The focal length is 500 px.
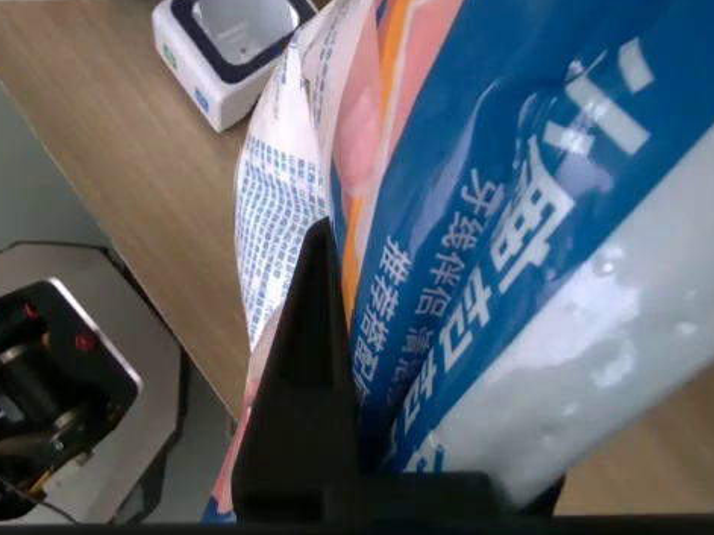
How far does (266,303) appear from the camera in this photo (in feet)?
0.436

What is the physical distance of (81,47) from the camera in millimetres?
388

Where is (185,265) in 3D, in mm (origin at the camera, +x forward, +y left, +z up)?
(372, 132, 1)

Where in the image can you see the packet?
(517,222)

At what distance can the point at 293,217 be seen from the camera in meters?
0.125

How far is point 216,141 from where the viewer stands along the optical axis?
398 millimetres

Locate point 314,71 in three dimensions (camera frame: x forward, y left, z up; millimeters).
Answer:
(108, 9, 43)

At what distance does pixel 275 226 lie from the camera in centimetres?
13.0

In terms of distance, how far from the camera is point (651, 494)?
425 mm

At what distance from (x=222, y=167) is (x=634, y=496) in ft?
1.413

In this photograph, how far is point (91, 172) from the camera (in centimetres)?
36.9

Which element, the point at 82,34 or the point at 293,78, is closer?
the point at 293,78

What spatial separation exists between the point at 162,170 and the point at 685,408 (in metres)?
0.483

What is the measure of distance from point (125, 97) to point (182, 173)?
81mm

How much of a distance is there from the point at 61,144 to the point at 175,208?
102mm

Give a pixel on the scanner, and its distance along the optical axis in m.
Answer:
[231,49], 0.355 m

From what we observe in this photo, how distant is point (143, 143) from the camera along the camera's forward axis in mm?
384
